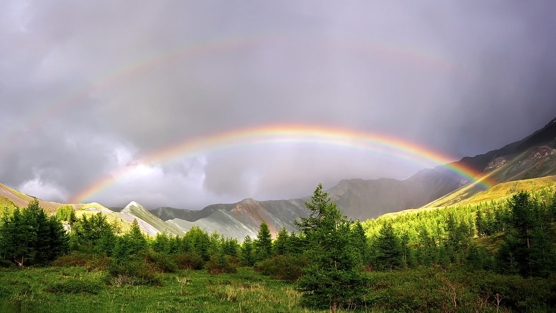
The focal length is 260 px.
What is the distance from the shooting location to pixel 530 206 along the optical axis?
142 ft

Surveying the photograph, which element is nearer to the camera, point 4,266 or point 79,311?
point 79,311

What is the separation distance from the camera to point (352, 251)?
54.0 feet

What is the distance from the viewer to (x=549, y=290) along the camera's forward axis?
17062 mm

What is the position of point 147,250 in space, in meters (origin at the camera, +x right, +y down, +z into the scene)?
(-21.51, 15.50, 42.44)

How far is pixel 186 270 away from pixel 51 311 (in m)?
31.9

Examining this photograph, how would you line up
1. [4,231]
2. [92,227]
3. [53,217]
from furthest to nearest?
[92,227] → [53,217] → [4,231]

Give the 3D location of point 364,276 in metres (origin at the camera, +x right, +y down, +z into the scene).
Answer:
(5.49, 7.59, 16.34)

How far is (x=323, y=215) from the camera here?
33031 mm

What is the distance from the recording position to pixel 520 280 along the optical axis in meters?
21.8

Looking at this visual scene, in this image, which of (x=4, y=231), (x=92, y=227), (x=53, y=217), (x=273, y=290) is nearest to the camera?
(x=273, y=290)

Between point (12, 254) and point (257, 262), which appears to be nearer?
point (12, 254)

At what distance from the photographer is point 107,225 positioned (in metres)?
65.6

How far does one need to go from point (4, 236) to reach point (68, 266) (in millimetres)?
10867

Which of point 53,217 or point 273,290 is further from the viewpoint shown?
point 53,217

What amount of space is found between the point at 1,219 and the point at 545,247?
104 m

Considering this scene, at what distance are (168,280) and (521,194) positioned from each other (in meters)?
56.6

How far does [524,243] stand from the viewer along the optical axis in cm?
4134

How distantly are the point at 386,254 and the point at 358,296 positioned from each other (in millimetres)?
42880

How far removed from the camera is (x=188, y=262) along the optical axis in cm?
5012

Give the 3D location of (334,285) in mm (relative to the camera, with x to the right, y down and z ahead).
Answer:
(3515, 8074, 16141)

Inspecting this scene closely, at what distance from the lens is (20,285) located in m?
20.5

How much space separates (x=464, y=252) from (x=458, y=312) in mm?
79359
